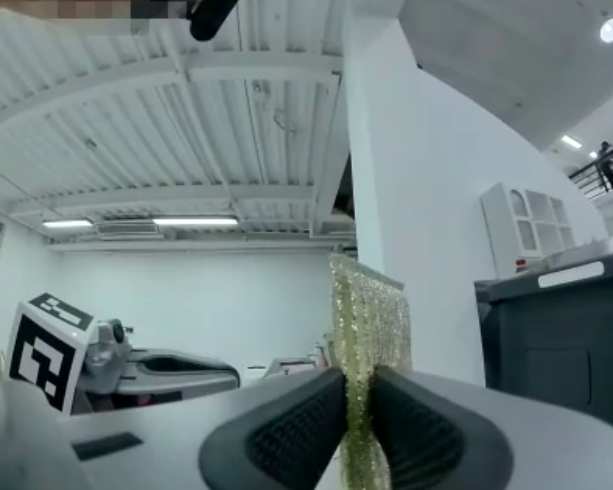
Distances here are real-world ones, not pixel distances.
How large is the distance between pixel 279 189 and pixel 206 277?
2.323 m

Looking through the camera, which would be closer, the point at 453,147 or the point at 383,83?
the point at 383,83

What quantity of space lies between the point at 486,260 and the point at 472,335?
148.0 cm

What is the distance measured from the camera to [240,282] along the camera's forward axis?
4248 mm

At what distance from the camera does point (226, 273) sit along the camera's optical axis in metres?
4.292

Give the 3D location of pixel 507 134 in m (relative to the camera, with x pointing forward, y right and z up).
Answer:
(1.990, 2.282, 1.358)

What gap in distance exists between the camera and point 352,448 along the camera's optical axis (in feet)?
0.299

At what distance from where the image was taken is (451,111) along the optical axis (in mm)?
1992

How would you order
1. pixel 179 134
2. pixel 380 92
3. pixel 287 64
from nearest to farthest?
pixel 380 92 < pixel 287 64 < pixel 179 134

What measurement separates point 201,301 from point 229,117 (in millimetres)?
3253

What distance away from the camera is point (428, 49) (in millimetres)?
2379

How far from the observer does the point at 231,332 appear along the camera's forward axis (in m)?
4.010

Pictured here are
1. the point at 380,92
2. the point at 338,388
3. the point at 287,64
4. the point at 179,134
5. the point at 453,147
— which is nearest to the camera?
the point at 338,388

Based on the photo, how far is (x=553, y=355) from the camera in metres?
0.286

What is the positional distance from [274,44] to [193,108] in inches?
31.39

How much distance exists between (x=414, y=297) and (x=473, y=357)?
8.34 inches

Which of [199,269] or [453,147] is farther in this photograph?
[199,269]

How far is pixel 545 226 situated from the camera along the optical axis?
1.358 m

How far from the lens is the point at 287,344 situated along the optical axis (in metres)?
3.943

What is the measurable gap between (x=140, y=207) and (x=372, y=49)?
3.777 meters

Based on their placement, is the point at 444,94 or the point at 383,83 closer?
the point at 383,83

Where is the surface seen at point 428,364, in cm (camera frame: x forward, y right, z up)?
(41.9, 25.0, -25.7)

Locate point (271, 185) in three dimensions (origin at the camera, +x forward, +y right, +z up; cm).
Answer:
(302.4, -45.7, 75.2)
